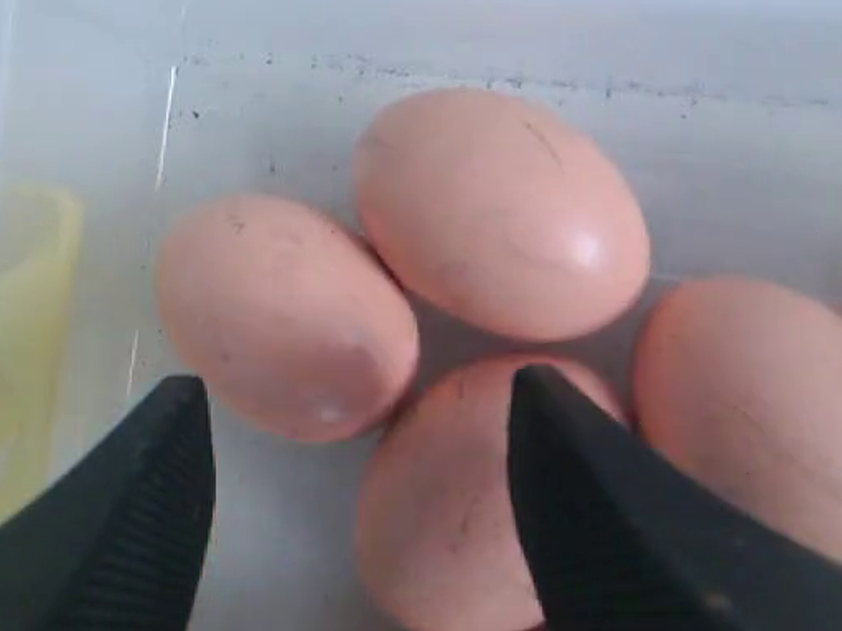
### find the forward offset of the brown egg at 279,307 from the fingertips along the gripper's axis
31 mm

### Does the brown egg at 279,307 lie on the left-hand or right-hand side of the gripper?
left

